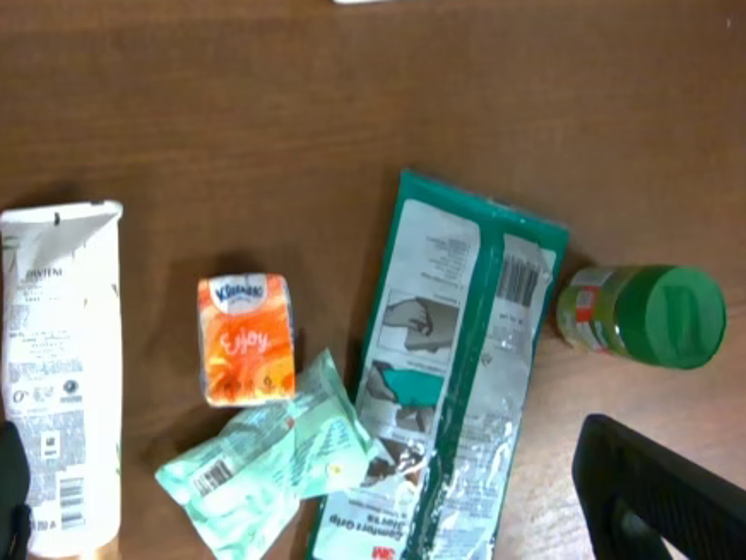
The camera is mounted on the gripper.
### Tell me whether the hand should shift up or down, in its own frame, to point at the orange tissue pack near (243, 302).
down

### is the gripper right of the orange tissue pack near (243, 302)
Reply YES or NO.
YES

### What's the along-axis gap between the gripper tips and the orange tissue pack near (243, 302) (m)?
0.217

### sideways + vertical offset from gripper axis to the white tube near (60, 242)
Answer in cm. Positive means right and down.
(-13.6, 5.9)

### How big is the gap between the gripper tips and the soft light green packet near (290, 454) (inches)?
9.9

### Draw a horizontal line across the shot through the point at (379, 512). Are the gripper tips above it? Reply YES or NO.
YES

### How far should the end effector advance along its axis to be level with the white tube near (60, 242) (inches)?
8.2

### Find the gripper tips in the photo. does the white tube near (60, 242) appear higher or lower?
higher

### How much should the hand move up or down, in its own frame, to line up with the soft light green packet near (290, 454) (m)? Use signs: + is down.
0.181

